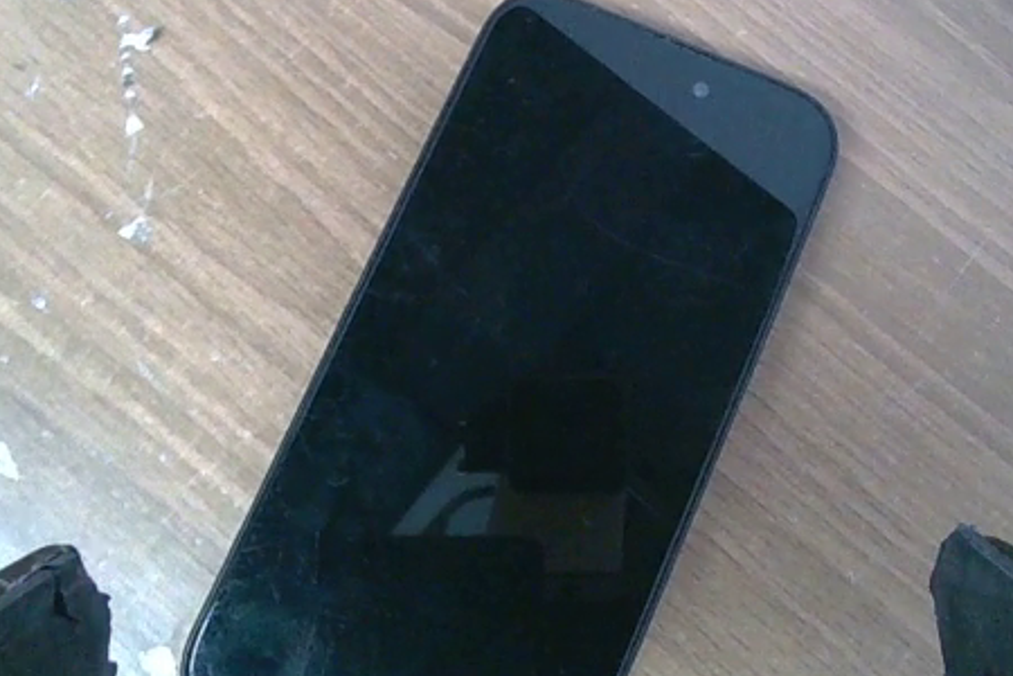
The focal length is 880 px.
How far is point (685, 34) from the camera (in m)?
0.18
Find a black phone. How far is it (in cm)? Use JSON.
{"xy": [426, 618], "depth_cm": 15.1}
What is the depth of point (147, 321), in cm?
16.7
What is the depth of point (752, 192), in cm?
16.2
